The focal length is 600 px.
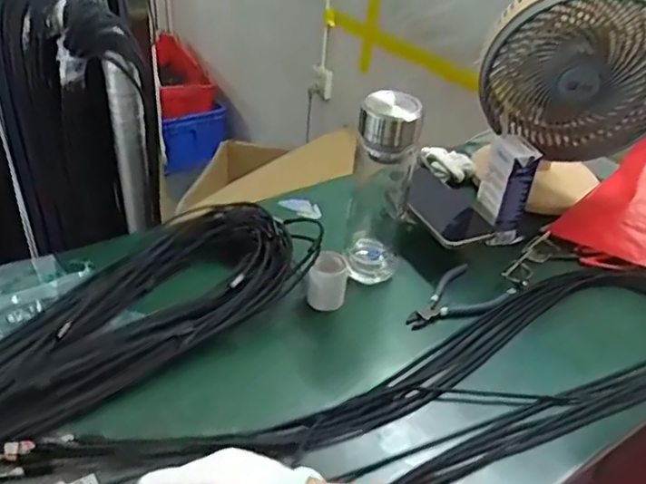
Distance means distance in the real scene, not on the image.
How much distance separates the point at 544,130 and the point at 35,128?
63.6cm

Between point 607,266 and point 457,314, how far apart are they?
23.1 cm

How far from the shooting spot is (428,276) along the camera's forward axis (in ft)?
2.28

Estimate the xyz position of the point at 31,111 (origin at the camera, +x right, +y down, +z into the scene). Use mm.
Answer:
(-330, -148, 682)

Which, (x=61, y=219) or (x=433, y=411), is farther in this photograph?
(x=61, y=219)

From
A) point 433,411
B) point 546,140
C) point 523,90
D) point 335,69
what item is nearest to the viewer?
point 433,411

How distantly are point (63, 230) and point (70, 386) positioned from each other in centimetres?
28.7

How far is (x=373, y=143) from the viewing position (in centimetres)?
60.8

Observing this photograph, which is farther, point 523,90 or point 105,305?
point 523,90

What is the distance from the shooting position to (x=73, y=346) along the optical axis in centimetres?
55.0

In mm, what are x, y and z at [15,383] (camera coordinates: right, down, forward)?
(-261, 121, 512)

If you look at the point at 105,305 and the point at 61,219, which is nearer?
the point at 105,305

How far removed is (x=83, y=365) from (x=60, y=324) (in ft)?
0.16

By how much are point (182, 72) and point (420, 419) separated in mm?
1982

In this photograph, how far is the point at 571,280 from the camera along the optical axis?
2.409 ft

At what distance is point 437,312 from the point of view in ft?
2.14

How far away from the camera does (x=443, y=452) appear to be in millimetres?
530

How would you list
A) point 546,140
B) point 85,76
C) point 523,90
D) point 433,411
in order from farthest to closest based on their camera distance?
point 546,140 > point 523,90 > point 85,76 > point 433,411

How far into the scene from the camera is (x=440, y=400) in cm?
55.9

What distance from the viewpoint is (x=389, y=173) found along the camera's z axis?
622 millimetres

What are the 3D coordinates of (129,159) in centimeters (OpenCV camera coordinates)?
(-22.3, -9.4, 69.2)

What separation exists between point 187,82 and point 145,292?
69.30 inches

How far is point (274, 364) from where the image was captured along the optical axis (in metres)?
0.63
